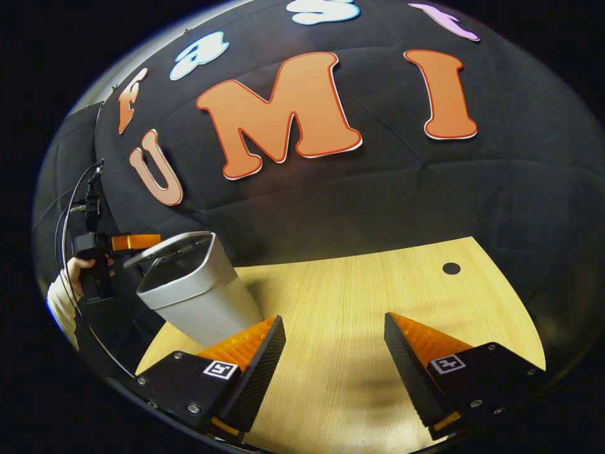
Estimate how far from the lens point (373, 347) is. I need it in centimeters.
32.6 cm
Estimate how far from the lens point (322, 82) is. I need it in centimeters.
32.2 cm
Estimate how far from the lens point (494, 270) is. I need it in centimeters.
35.4 cm
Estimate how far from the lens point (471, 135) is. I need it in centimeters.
31.0 cm
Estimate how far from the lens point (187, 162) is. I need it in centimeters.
50.0 cm
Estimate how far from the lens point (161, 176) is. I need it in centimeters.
53.0 cm
